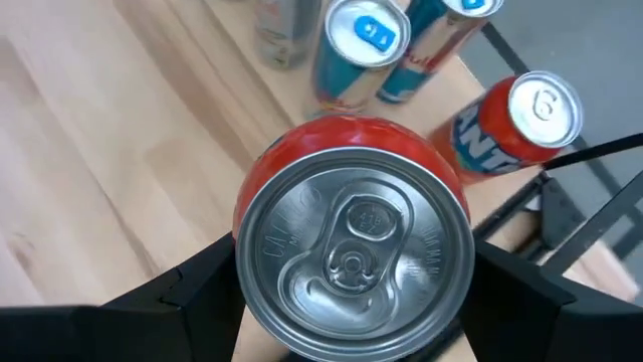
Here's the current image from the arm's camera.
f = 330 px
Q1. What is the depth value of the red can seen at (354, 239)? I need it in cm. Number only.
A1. 7.9

